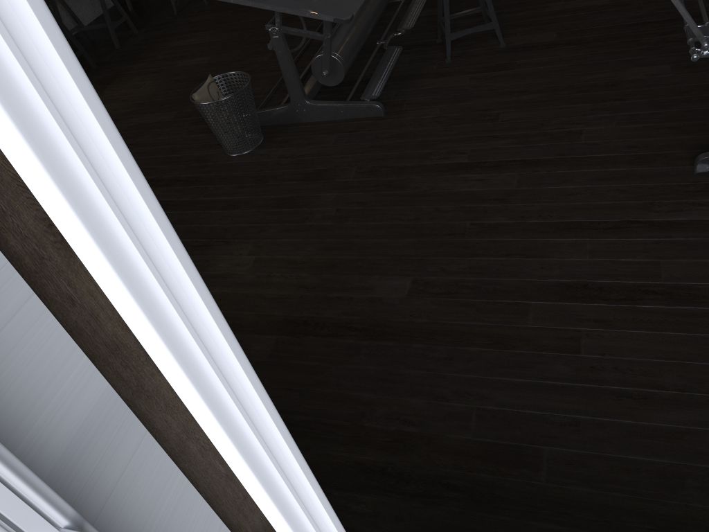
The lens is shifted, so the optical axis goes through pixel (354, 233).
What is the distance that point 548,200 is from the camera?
2.53 meters

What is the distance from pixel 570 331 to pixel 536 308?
15 centimetres

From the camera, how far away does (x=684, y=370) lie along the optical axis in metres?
1.80

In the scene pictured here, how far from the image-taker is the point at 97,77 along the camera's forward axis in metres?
5.19

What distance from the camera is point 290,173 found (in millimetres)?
3209

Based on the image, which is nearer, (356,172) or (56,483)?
(56,483)

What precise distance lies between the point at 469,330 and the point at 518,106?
1492 mm

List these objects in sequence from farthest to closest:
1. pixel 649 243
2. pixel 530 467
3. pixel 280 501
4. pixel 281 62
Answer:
1. pixel 281 62
2. pixel 649 243
3. pixel 530 467
4. pixel 280 501

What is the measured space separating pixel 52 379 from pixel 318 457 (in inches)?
54.3

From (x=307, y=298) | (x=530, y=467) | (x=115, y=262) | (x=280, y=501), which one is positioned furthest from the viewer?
(x=307, y=298)

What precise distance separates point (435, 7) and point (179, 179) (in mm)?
2295

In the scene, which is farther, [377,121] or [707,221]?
[377,121]

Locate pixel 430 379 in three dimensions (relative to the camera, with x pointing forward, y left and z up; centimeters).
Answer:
(200, -25, -48)

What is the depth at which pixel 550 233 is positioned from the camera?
93.6 inches

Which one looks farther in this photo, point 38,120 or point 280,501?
point 280,501

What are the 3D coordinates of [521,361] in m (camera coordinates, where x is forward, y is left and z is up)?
(1.96, -0.54, -0.41)

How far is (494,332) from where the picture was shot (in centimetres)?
208

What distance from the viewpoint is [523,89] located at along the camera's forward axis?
3262 millimetres

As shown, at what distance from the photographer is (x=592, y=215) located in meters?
2.40

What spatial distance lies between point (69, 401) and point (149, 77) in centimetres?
464

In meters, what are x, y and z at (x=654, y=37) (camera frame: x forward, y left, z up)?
(3.33, -1.63, 1.06)

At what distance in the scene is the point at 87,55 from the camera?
533 cm

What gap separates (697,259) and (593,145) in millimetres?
808
